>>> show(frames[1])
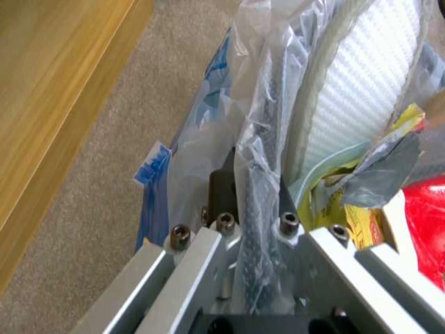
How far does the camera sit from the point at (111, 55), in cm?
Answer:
45.7 centimetres
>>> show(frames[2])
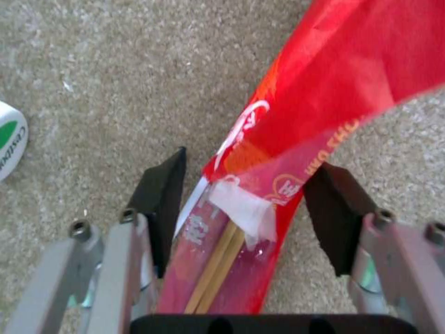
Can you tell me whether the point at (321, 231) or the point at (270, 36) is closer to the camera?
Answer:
The point at (321, 231)
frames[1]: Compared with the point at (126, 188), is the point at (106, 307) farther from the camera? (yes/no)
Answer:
No
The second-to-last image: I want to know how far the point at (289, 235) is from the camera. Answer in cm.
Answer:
9.9 centimetres
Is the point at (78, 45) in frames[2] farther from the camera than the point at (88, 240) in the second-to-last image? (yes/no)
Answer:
No
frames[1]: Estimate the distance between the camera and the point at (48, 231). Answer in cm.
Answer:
40.4 centimetres
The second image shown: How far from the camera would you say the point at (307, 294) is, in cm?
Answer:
14.6 centimetres
